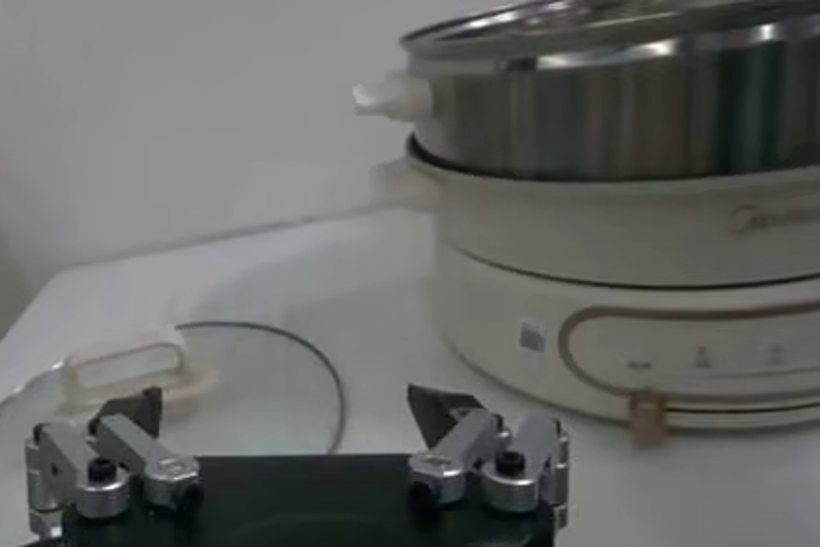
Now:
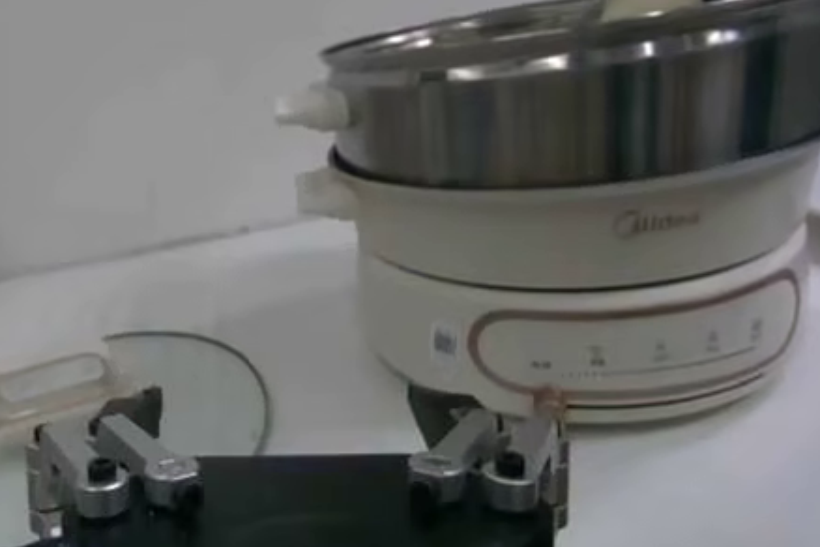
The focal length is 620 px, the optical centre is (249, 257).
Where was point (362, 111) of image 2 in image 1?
[445, 100]
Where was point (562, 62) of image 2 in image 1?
[669, 48]
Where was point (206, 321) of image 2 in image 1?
[275, 311]
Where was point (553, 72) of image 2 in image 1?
[657, 58]
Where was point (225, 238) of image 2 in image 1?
[290, 227]
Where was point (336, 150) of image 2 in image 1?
[415, 140]
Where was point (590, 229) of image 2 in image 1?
[698, 224]
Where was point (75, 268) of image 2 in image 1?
[141, 256]
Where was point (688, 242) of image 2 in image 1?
[811, 238]
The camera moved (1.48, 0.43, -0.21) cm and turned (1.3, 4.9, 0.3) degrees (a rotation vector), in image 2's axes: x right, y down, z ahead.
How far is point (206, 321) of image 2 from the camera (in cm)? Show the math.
Match in image 1: (275, 311)
Lens distortion: small
Corrected for the turn = (275, 311) rotated by (-1.3, -4.9, -0.3) degrees = (222, 325)
Shift in x = 222 - 206 = 16 px
Pixels from centre = 222 - 249 = -27 px
Depth = (focal length × move right - pixels from centre × move ahead) / shift = (620 × 1.48 - (-27) × (-0.21)) / 16 = (917.6 - 5.67) / 16 = 911.93 / 16 = 57.0 cm
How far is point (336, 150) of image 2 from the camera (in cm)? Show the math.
Match in image 1: (415, 140)
Lens distortion: small
Corrected for the turn = (415, 140) rotated by (-1.3, -4.9, -0.3) degrees = (358, 156)
Shift in x = 358 - 336 = 22 px
Pixels from centre = 358 - 249 = 109 px
Depth = (focal length × move right - pixels from centre × move ahead) / shift = (620 × 1.48 - 109 × (-0.21)) / 22 = (917.6 - (-22.89)) / 22 = 940.49 / 22 = 42.7 cm
